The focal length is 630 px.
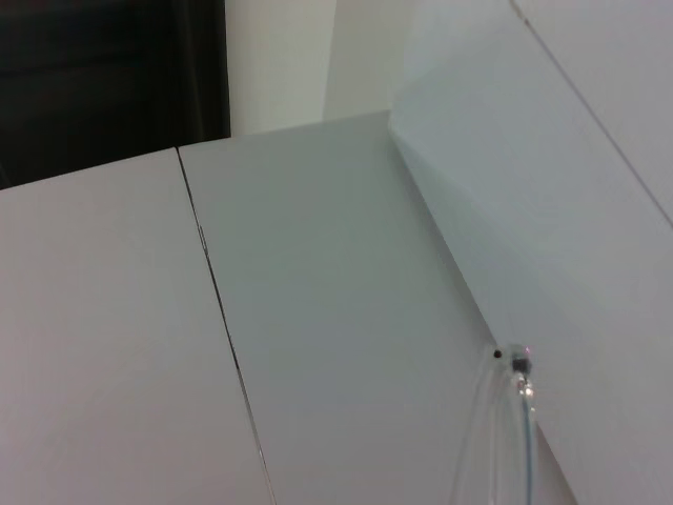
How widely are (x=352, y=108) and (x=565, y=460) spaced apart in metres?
0.787

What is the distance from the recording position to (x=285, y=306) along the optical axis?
0.848 m

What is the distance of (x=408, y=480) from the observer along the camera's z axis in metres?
0.757

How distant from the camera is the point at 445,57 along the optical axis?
81.3 cm

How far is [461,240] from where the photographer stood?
886mm

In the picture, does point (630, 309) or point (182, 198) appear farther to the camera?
point (182, 198)

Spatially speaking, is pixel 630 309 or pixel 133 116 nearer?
pixel 630 309

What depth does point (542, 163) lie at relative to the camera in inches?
26.92

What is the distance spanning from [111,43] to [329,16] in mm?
1275

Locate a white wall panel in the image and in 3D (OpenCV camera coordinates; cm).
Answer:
(547, 189), at (21.8, -6.9, 68.6)

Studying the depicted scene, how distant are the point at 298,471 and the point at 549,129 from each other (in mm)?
476

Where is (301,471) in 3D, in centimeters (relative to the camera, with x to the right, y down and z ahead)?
(-5.0, 25.6, 75.3)

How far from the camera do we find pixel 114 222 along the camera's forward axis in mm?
897

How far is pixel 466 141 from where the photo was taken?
0.812 m

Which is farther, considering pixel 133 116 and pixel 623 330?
pixel 133 116

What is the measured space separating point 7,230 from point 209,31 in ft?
5.287

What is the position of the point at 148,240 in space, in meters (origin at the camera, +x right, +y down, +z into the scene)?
(-0.271, -0.019, 0.888)

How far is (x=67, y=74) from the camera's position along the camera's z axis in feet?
7.423
